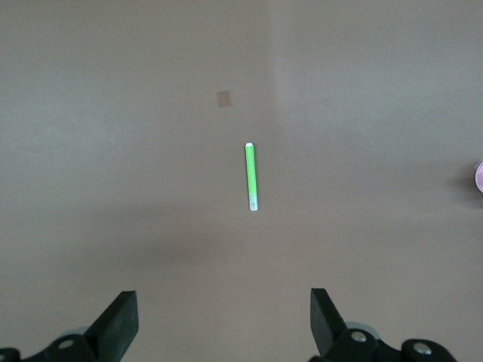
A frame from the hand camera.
| planar gripper move to the green pen @ [250, 177] | 23 mm right, 39 mm up |
| remaining gripper advance to the green pen @ [250, 177] | 414 mm |
